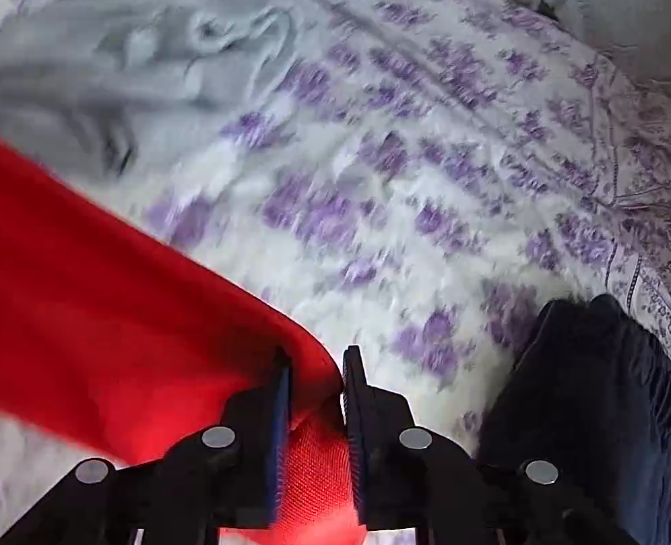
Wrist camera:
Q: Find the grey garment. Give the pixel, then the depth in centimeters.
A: <99, 65>, 19 centimetres
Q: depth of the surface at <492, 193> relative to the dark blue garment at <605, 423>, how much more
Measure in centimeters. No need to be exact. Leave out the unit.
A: 17
